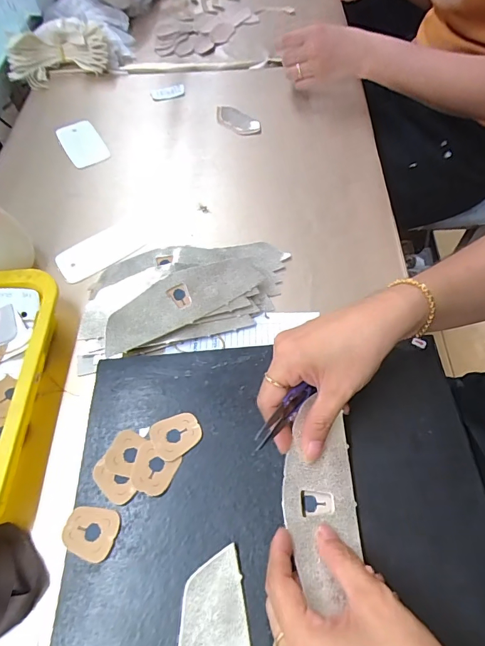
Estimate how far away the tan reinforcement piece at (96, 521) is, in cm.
28.9
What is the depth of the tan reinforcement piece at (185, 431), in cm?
32.3
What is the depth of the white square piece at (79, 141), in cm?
56.8
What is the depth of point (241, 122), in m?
0.58
